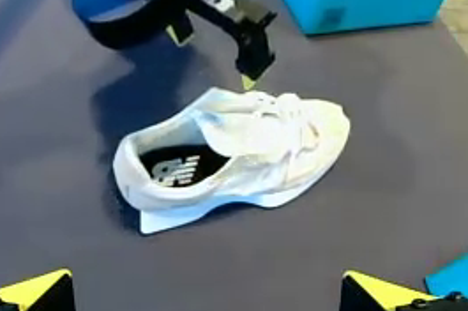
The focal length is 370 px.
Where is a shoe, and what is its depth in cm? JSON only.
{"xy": [258, 149], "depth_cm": 36.6}
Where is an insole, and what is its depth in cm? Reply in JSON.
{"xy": [179, 166], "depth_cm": 41.2}
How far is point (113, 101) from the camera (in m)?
0.502
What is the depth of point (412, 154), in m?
0.478
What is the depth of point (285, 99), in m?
0.397
